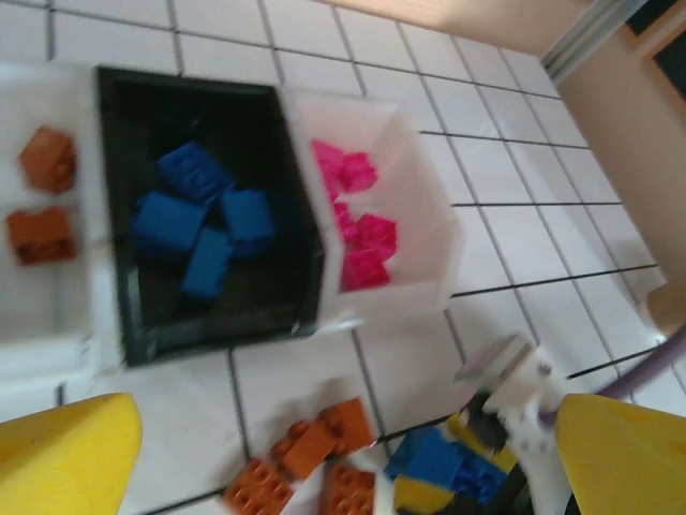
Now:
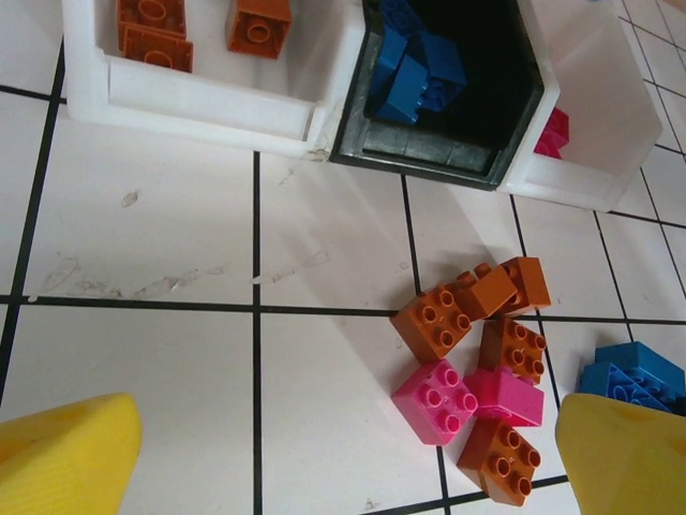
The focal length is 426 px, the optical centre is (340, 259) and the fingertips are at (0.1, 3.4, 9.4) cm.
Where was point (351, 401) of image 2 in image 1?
out of view
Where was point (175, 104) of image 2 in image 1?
out of view
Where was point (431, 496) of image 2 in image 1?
out of view
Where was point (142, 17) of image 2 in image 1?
out of view
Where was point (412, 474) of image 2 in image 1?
out of view
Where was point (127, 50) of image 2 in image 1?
out of view
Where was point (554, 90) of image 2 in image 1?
[336, 247]
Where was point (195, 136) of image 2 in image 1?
out of view
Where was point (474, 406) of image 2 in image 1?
out of view
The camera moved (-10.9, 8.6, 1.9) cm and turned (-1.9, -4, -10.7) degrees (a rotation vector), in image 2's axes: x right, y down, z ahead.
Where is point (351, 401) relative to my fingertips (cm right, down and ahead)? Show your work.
Match in image 1: out of view, so can't triangulate
Depth by eye ≈ 21.7 cm
Right of the camera = (x − centre x) × depth ÷ focal length = (351 − 340) × 21.7 ÷ 426 = 0.6 cm
Down from the camera = (y − centre y) × depth ÷ focal length = (401 − 259) × 21.7 ÷ 426 = 7.2 cm
Offset = (right, down, depth) − fingertips = (0.6, 7.2, 21.7) − (0.1, 3.4, 9.4) = (0.5, 3.8, 12.3) cm
Between the fingers? no
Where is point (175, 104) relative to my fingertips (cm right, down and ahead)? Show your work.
Match in image 1: out of view, so can't triangulate
Depth by eye ≈ 18.9 cm
Right of the camera = (x − centre x) × depth ÷ focal length = (175 − 340) × 18.9 ÷ 426 = -7.3 cm
Down from the camera = (y − centre y) × depth ÷ focal length = (104 − 259) × 18.9 ÷ 426 = -6.9 cm
Offset = (right, down, depth) − fingertips = (-7.3, -6.9, 18.9) − (0.1, 3.4, 9.4) = (-7.4, -10.3, 9.5) cm
Between the fingers? no
